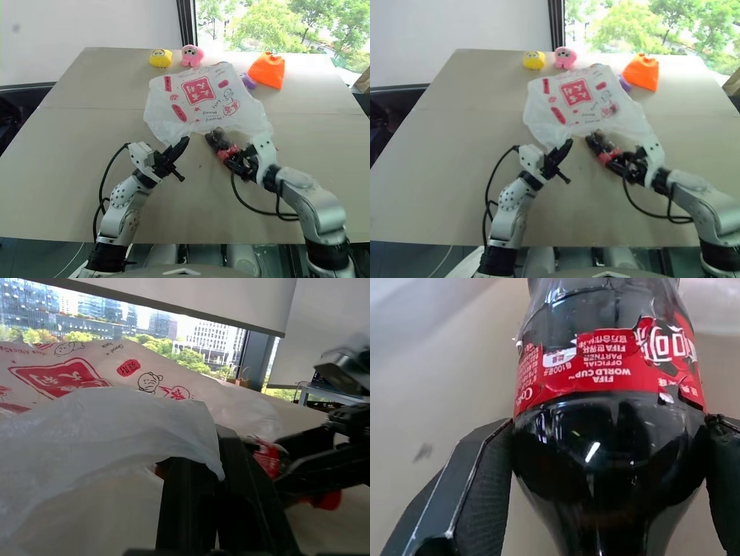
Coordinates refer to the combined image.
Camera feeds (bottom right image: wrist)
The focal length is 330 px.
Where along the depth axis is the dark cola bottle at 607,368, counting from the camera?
Around 0.082 metres.
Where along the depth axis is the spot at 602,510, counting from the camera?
Around 0.076 metres.
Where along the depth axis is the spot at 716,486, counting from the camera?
Around 0.084 metres.
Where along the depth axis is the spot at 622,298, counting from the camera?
Around 0.091 metres.
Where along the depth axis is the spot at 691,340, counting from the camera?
Around 0.095 metres.
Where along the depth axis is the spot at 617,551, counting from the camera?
Around 0.078 metres.
